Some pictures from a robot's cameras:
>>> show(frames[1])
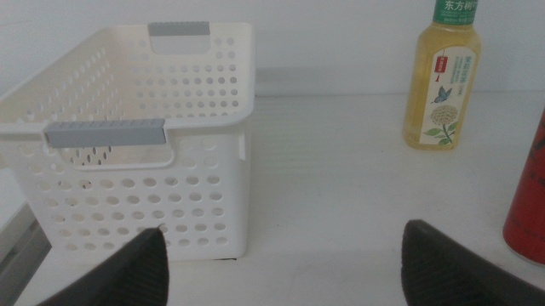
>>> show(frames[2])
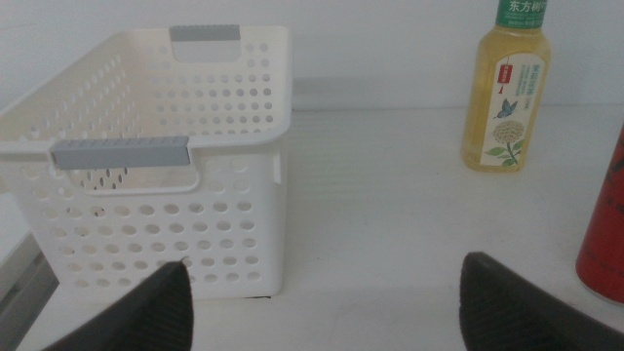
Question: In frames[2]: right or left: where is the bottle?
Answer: right

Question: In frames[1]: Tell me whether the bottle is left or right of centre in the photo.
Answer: right

